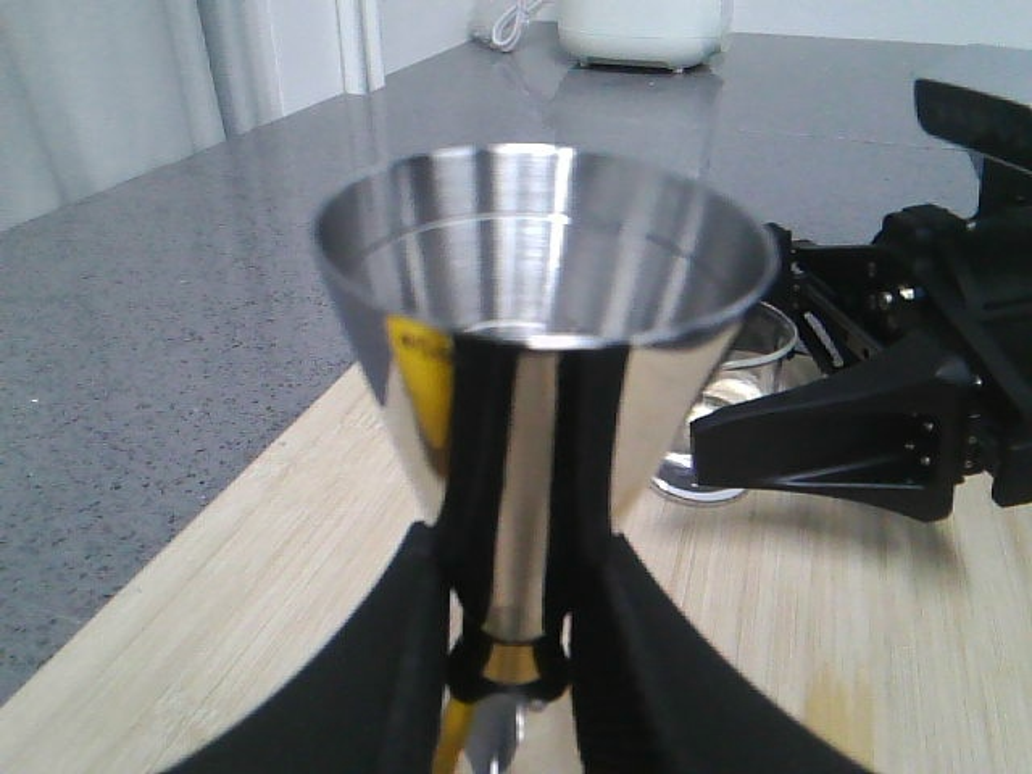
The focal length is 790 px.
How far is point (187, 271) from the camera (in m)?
0.485
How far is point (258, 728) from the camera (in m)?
0.066
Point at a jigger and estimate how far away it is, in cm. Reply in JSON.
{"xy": [542, 299], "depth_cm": 10.9}
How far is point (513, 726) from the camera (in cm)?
12.0
